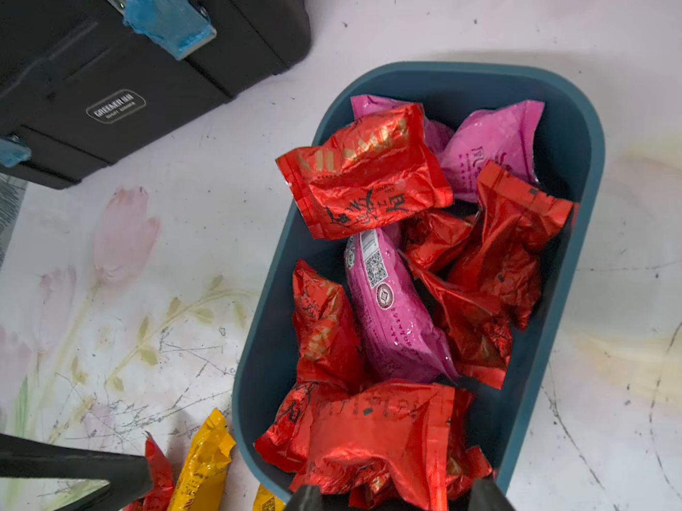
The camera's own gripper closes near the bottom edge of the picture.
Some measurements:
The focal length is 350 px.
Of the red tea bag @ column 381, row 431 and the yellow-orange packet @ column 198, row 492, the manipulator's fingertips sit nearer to the red tea bag.
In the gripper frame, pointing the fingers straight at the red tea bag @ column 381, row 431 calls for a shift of 0.2 inches left and 1.4 inches down.
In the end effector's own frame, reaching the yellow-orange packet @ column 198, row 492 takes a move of 5.3 inches left, 5.0 inches down and 3.8 inches forward.
